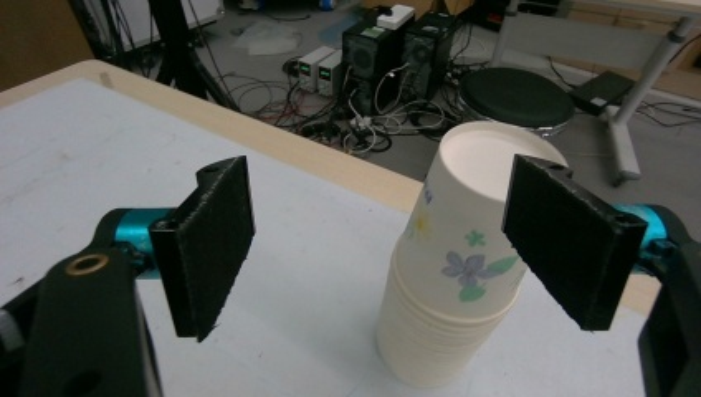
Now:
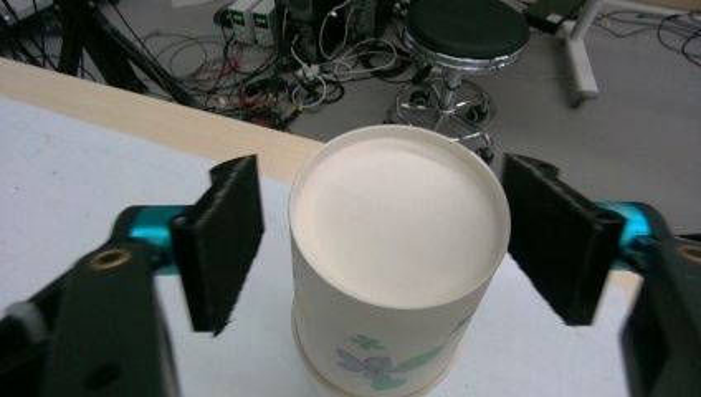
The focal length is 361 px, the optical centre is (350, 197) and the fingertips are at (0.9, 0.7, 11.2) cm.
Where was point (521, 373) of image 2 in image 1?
[554, 370]
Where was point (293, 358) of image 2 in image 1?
[360, 325]
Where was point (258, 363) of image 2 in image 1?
[330, 327]
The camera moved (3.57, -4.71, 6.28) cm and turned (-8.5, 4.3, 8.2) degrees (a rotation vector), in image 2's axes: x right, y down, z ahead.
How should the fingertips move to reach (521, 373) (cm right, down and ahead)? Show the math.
Same point in image 1: (554, 370)
Lens distortion: small
Corrected for the turn = (554, 370) rotated by (8.5, -4.3, -8.2) degrees = (527, 277)
Disparity in y = 277 − 373 = -96 px
Pixels from centre = 277 − 197 = 80 px
Depth = (focal length × move down − pixels from centre × move ahead) ÷ disparity = (361 × (-4.71) − 80 × 6.28) ÷ (-96) = (-1700.31 − 502.4) ÷ (-96) = -2202.71 ÷ (-96) = 22.9 cm
Right of the camera ≈ 11.0 cm
Down from the camera ≈ 11.2 cm
Offset = (right, down, depth) − fingertips = (11.0, 11.2, 22.9) − (0.9, 0.7, 11.2) = (10.1, 10.5, 11.7) cm
Between the fingers? no
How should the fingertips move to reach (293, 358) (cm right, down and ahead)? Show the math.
Same point in image 1: (360, 325)
Lens distortion: small
Corrected for the turn = (360, 325) rotated by (8.5, -4.3, -8.2) degrees = (347, 267)
Disparity in y = 267 − 358 = -91 px
Pixels from centre = 267 − 197 = 70 px
Depth = (focal length × move down − pixels from centre × move ahead) ÷ disparity = (361 × (-4.71) − 70 × 6.28) ÷ (-91) = (-1700.31 − 439.6) ÷ (-91) = -2139.91 ÷ (-91) = 23.5 cm
Right of the camera = (x − centre x) × depth ÷ focal length = (293 − 350) × 23.5 ÷ 361 = -3.7 cm
Down from the camera = (y − centre y) × depth ÷ focal length = (358 − 197) × 23.5 ÷ 361 = 10.5 cm
Offset = (right, down, depth) − fingertips = (-3.7, 10.5, 23.5) − (0.9, 0.7, 11.2) = (-4.6, 9.8, 12.3) cm
Between the fingers? no
